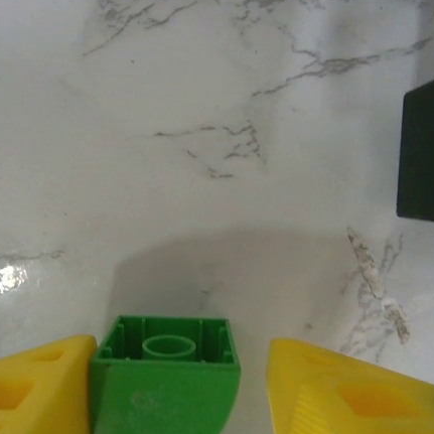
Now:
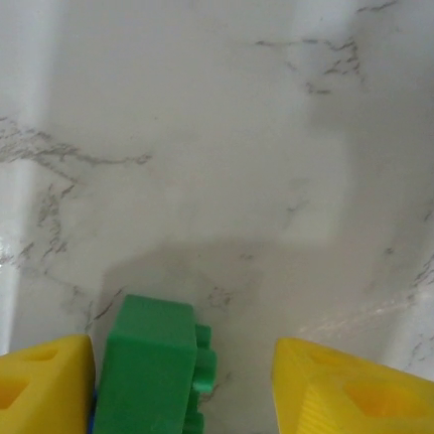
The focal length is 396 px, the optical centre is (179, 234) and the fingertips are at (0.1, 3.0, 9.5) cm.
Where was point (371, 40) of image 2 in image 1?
[268, 122]
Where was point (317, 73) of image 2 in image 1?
[218, 158]
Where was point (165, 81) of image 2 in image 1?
[70, 177]
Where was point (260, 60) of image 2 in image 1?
[160, 150]
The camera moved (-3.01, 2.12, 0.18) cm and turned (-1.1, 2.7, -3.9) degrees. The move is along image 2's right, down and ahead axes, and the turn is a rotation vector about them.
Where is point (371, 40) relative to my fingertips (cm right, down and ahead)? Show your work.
Match in image 1: (268, 122)
Lens distortion: small
Corrected for the turn = (268, 122) rotated by (1.1, -2.7, 3.9) degrees = (257, 121)
Disparity in x = 257 - 371 = -114 px
Pixels from centre = 257 - 179 = 78 px
Depth = (focal length * move right - pixels from centre * move ahead) / disparity = (396 * (-3.01) - 78 * 0.18) / (-114) = (-1191.96 - 14.04) / (-114) = -1206 / (-114) = 10.6 cm
Right of the camera = (x - centre x) * depth / focal length = (371 - 179) * 10.6 / 396 = 5.1 cm
Down from the camera = (y - centre y) * depth / focal length = (40 - 234) * 10.6 / 396 = -5.2 cm
Offset = (right, down, depth) - fingertips = (5.1, -5.2, 10.6) - (0.1, 3.0, 9.5) = (5.0, -8.2, 1.1) cm
Between the fingers? no
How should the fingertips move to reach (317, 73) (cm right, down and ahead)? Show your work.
Match in image 1: (218, 158)
Lens distortion: small
Corrected for the turn = (218, 158) rotated by (1.1, -2.7, 3.9) degrees = (205, 153)
Disparity in x = 205 - 317 = -112 px
Pixels from centre = 205 - 179 = 26 px
Depth = (focal length * move right - pixels from centre * move ahead) / disparity = (396 * (-3.01) - 26 * 0.18) / (-112) = (-1191.96 - 4.68) / (-112) = -1196.64 / (-112) = 10.7 cm
Right of the camera = (x - centre x) * depth / focal length = (317 - 179) * 10.7 / 396 = 3.7 cm
Down from the camera = (y - centre y) * depth / focal length = (73 - 234) * 10.7 / 396 = -4.4 cm
Offset = (right, down, depth) - fingertips = (3.7, -4.4, 10.7) - (0.1, 3.0, 9.5) = (3.6, -7.4, 1.2) cm
Between the fingers? no
